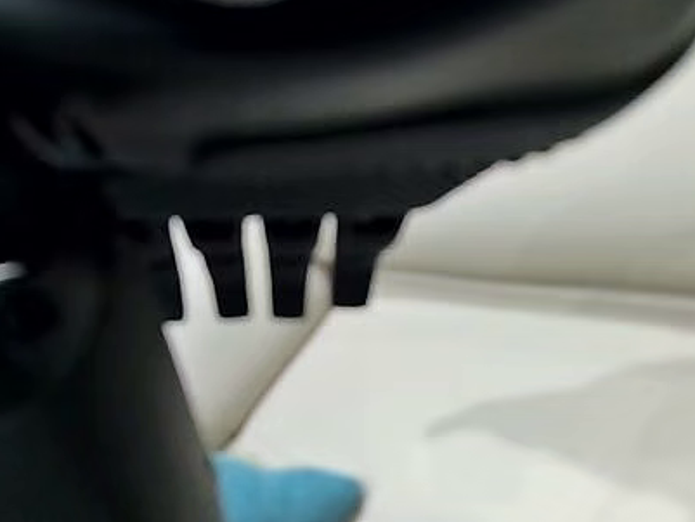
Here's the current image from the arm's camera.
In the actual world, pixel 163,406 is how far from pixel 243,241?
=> 4.8 cm
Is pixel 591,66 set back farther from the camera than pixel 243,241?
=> No
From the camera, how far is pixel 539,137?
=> 6.4 cm
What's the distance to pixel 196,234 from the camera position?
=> 10.3 cm
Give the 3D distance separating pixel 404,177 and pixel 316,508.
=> 28.5 cm
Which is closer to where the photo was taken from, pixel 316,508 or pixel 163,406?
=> Pixel 163,406
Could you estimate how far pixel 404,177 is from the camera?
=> 7.0 cm
